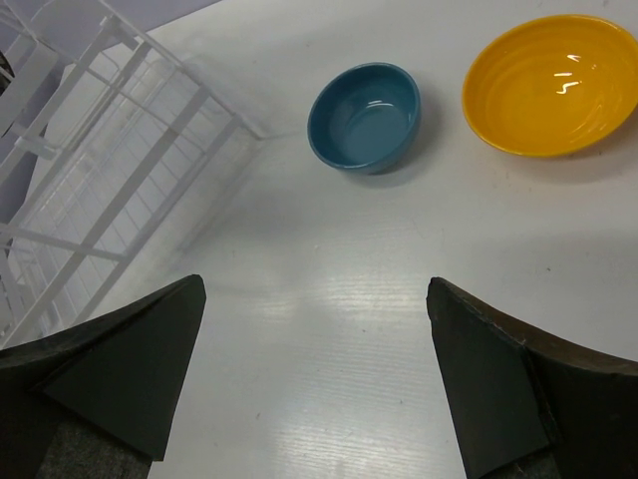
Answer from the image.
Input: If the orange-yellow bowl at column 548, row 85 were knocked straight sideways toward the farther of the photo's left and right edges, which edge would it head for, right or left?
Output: Left.
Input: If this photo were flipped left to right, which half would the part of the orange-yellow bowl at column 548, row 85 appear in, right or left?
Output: Left.
